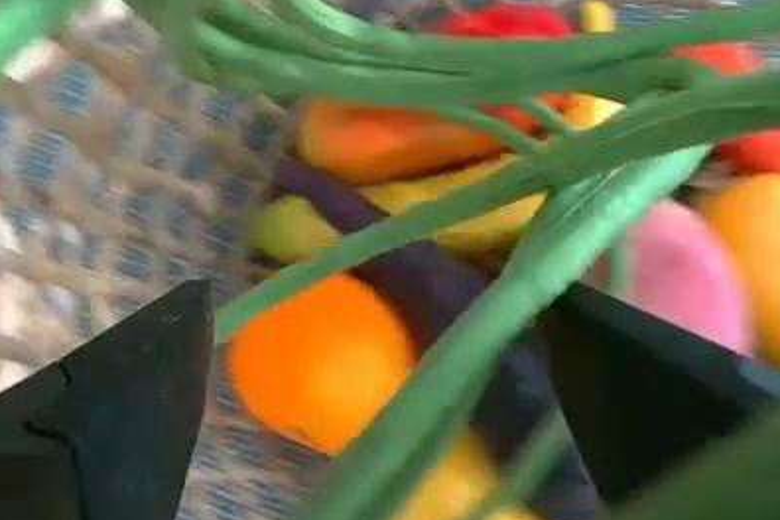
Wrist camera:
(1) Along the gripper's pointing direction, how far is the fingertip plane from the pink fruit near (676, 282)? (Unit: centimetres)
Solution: About 8.9 cm
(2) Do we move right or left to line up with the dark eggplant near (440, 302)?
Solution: Right
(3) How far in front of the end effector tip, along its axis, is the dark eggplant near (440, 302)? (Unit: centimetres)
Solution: About 9.7 cm
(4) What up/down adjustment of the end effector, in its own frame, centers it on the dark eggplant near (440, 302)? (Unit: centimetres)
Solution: Down 5.7 cm
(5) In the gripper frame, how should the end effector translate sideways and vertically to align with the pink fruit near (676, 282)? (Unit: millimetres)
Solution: Right 105 mm and down 45 mm
